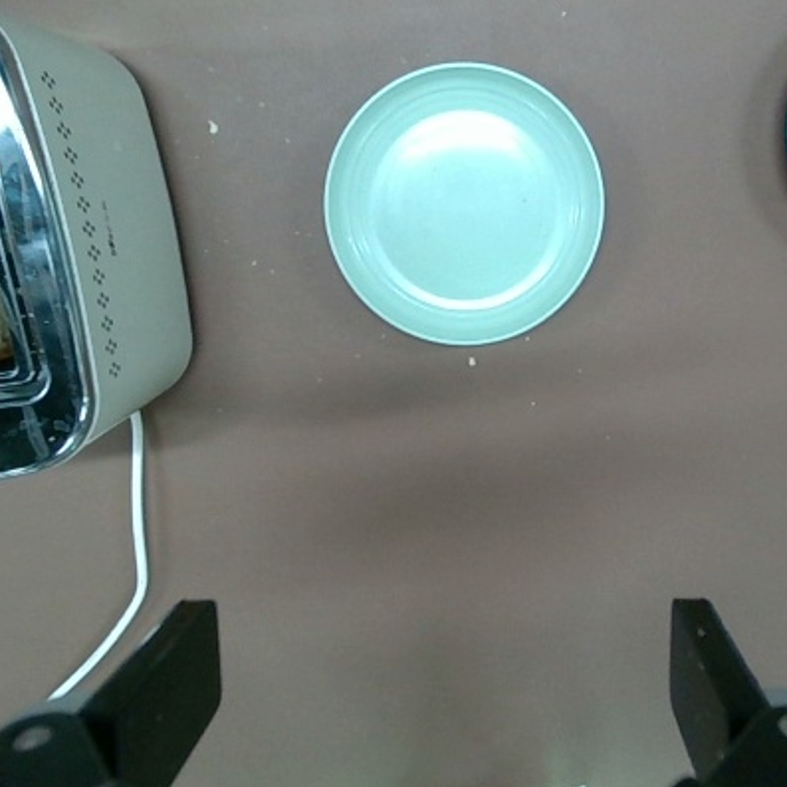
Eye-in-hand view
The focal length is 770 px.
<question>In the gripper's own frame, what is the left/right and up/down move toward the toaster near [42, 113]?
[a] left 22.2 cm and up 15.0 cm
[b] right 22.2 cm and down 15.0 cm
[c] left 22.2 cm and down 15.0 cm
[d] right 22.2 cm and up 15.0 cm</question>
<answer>a</answer>
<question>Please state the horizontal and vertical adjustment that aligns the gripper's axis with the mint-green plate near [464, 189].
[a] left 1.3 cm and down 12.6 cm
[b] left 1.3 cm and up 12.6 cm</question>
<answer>b</answer>
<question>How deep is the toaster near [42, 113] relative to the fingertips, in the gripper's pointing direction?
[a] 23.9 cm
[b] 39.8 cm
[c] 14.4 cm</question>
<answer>a</answer>
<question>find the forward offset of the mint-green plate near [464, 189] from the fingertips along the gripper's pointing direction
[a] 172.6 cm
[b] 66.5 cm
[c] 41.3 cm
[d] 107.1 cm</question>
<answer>c</answer>
